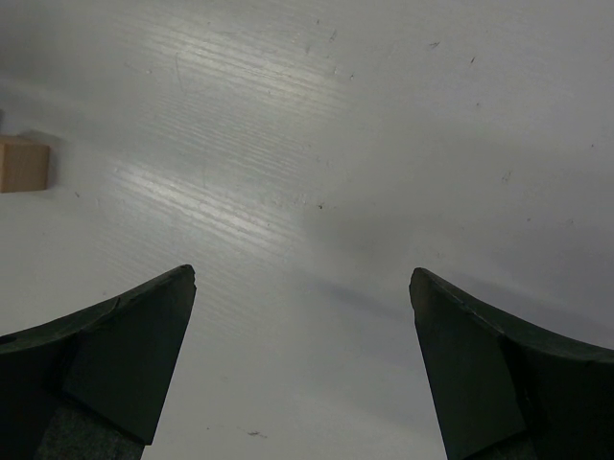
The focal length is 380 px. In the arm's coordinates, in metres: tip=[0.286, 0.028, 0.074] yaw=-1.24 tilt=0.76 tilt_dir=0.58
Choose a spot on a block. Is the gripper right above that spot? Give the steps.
Block: at (24, 158)
Going straight down, the gripper lands at: (332, 244)
Error right in the picture: about -0.191 m
Error up in the picture: about 0.049 m
Picture right, in the arm's axes = (cos(yaw), sin(yaw)) = (cos(-1.24), sin(-1.24)) = (0.325, -0.946)
Picture up, in the arm's axes = (-sin(yaw), cos(yaw)) = (0.946, 0.325)
Move = error right * picture right + error up * picture up = -0.191 * (0.325, -0.946) + 0.049 * (0.946, 0.325) = (-0.016, 0.197) m
Goal = tip + move = (0.286, 0.028) + (-0.016, 0.197) = (0.270, 0.225) m
Distance to move = sqrt((-0.016)^2 + 0.197^2) = 0.198 m
Lined up (within 0.02 m)? 0.198 >= 0.02, so no
